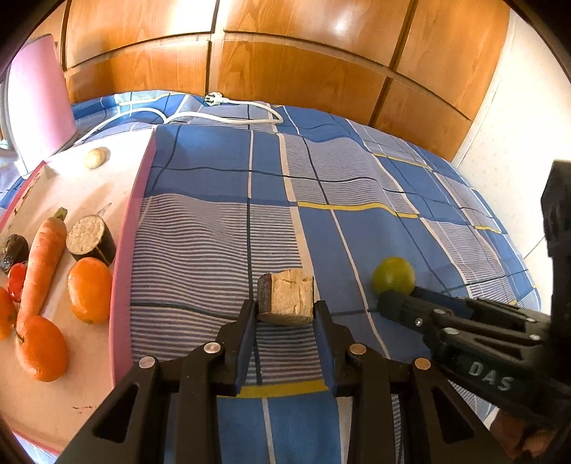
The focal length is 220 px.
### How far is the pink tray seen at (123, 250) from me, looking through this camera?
Depth: 10.7 centimeters.

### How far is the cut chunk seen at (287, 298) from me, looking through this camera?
Depth: 11.1 centimeters.

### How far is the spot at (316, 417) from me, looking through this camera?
Depth: 9.2 centimeters.

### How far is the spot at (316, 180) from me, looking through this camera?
Depth: 23.8 centimeters.

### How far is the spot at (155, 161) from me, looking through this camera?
Depth: 20.6 centimeters.

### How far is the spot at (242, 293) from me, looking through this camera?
Depth: 13.4 centimeters.

